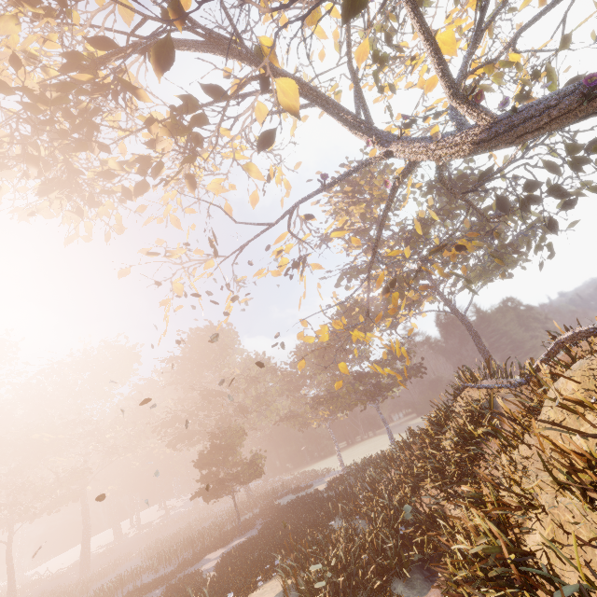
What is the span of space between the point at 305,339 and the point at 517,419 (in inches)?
368

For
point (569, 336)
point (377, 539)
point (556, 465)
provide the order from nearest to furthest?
1. point (556, 465)
2. point (569, 336)
3. point (377, 539)

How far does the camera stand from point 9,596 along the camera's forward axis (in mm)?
35531

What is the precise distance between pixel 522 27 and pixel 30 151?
890 inches

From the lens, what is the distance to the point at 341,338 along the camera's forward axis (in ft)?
51.6

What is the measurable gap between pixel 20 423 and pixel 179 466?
4120 cm

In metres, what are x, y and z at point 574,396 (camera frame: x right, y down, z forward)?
(6.97, 2.49, 7.54)

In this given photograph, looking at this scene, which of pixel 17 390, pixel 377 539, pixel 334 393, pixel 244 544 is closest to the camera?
pixel 377 539

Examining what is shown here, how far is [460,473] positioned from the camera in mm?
11344

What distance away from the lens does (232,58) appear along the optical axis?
12.0 meters

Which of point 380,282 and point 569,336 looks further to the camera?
point 380,282

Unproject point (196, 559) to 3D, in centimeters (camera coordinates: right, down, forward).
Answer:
(-814, 2077, 2378)

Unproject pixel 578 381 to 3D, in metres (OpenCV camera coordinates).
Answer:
(7.06, 2.10, 7.52)

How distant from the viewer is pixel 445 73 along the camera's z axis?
25.4 feet

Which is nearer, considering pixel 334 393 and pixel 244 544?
pixel 244 544

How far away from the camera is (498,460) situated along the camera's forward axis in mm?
8820

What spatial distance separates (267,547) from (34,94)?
79.1 feet

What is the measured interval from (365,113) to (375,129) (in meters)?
0.85

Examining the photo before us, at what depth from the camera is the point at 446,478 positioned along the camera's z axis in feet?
38.5

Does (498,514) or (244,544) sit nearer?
(498,514)

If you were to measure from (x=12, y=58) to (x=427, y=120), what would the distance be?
17011 millimetres

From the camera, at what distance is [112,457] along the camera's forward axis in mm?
51625

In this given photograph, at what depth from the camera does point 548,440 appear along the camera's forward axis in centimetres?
675
